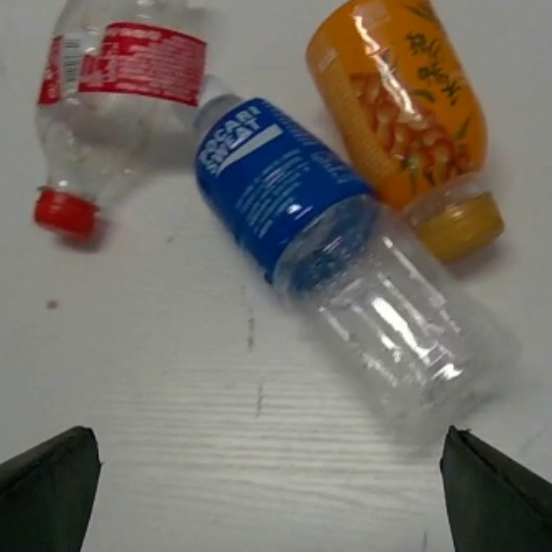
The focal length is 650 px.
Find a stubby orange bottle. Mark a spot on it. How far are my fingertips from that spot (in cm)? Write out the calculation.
Where the fingertips would meet: pixel (268, 444), depth ≈ 14.9 cm
Stubby orange bottle: pixel (403, 101), depth ≈ 27.2 cm
Ahead = object depth − fingertip depth = 27.2 − 14.9 = 12.3 cm
Right of the fingertips ≈ 5.2 cm
Down from the fingertips ≈ -13.2 cm
Straight-line distance = √(ahead² + right² + down²) = √(12.3² + 5.2² + (-13.2)²) = 18.8 cm
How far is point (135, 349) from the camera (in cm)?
33.4
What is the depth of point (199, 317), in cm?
33.2
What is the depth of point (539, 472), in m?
0.289
